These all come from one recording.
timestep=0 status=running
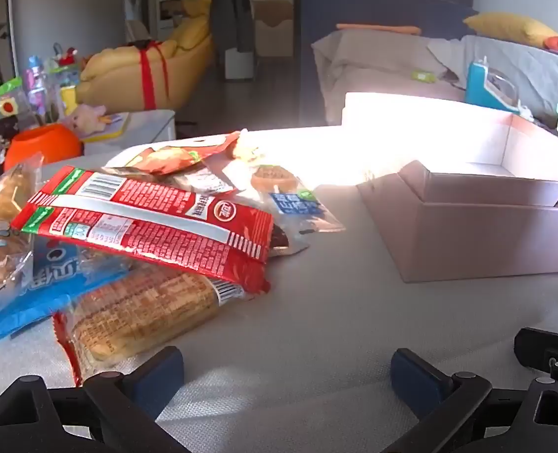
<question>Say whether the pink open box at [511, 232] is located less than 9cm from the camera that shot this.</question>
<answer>No.</answer>
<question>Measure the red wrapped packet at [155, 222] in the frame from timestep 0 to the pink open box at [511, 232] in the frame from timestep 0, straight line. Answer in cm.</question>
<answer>Straight line: 19.7cm.</answer>
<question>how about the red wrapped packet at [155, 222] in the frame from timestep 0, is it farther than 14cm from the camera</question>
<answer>Yes.</answer>
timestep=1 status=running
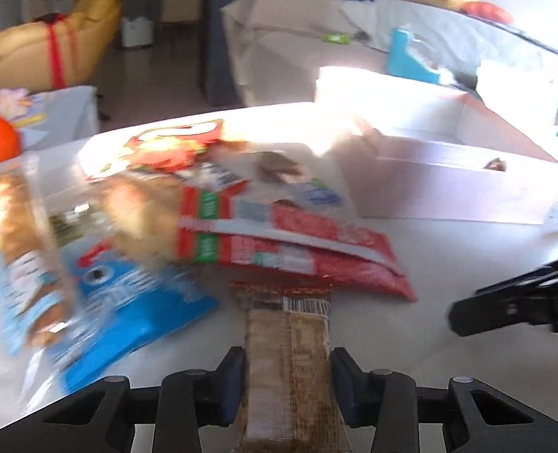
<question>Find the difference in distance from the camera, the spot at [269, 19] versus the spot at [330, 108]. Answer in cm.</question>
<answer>Depth difference is 114.2cm.</answer>
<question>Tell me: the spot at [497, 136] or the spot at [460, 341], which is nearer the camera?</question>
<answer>The nearer one is the spot at [460, 341].</answer>
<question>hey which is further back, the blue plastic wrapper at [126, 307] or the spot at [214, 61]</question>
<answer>The spot at [214, 61], it's more distant.</answer>
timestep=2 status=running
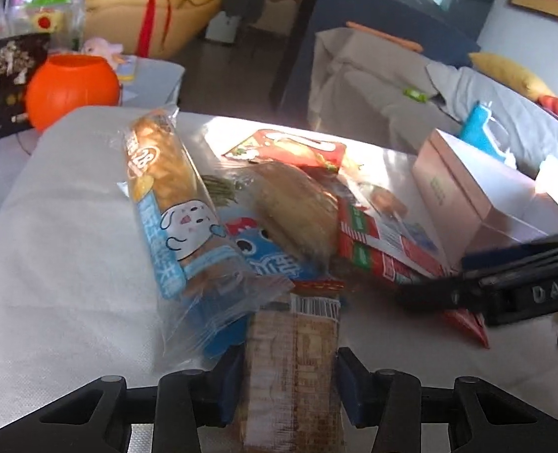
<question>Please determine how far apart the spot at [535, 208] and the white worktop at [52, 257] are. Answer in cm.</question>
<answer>It's about 55.4cm.</answer>
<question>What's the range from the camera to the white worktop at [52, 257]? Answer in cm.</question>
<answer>Maybe 17.9cm.</answer>
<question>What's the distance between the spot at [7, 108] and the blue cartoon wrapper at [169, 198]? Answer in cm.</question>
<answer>About 50.3cm apart.</answer>
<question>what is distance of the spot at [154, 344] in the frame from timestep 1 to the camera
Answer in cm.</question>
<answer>Roughly 16.9cm from the viewpoint.</answer>
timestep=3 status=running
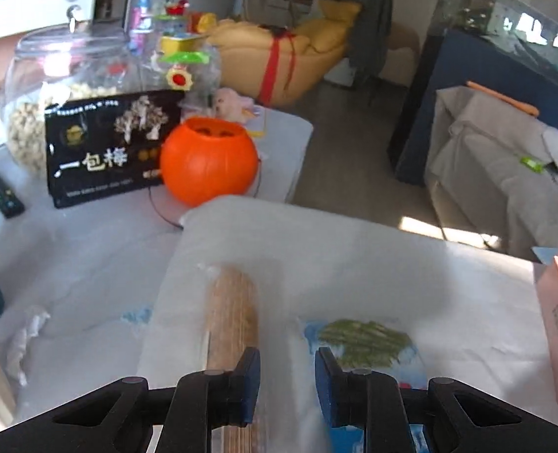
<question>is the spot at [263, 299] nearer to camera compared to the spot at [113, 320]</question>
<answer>Yes.</answer>
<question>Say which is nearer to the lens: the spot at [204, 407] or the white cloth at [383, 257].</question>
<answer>The closer one is the spot at [204, 407].</answer>
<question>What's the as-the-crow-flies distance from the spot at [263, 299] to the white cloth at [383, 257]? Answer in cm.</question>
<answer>Around 14.7cm, point to point.</answer>
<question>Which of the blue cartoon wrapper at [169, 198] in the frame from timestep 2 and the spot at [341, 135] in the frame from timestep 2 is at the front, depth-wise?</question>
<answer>The blue cartoon wrapper at [169, 198] in the frame from timestep 2 is nearer.</answer>
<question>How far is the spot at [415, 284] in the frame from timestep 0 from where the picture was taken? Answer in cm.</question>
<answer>Around 19.9cm.</answer>
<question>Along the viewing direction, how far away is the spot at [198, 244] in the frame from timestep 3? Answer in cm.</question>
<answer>Around 33.3cm.</answer>
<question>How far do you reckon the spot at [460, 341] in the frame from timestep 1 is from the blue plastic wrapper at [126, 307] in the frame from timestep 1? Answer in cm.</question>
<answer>Best guess: 18.2cm.</answer>
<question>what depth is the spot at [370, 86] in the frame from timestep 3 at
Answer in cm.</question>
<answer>343.7cm from the camera.</answer>
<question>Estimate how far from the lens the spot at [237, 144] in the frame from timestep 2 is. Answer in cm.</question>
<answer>32.8cm, roughly.</answer>
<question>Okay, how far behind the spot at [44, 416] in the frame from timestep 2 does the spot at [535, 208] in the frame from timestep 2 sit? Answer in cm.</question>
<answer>37.0cm farther.</answer>
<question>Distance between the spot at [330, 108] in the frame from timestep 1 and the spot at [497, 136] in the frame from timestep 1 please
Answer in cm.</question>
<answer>They're about 19.6cm apart.</answer>
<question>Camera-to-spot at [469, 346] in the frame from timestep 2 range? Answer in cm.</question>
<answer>I'd estimate 21.9cm.</answer>
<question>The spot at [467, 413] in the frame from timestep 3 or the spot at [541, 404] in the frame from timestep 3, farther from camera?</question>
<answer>The spot at [541, 404] in the frame from timestep 3 is further.</answer>
